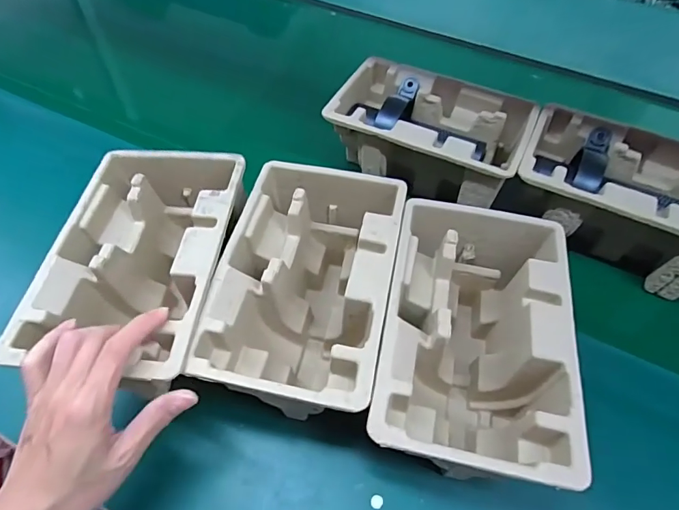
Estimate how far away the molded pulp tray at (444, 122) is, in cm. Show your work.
Opposite edges: (322, 108), (518, 166)
True size ≈ 25.5 cm
Apparent size = √((518 − 322)² + (166 − 108)²) = 204 px
Focal length ≈ 440 px
Distance from the camera = focal length × true size ÷ apparent size = 440 × 25.5 ÷ 204 = 55.0 cm
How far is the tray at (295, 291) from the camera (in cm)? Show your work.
Opposite edges: (332, 169), (290, 418)
True size ≈ 23.4 cm
Apparent size = √((332 − 290)² + (418 − 169)²) = 253 px
Distance from the camera = focal length × true size ÷ apparent size = 440 × 23.4 ÷ 253 = 40.7 cm
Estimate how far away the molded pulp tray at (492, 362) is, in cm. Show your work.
Opposite edges: (481, 208), (483, 472)
True size ≈ 23.0 cm
Apparent size = √((483 − 481)² + (472 − 208)²) = 264 px
Distance from the camera = focal length × true size ÷ apparent size = 440 × 23.0 ÷ 264 = 38.3 cm
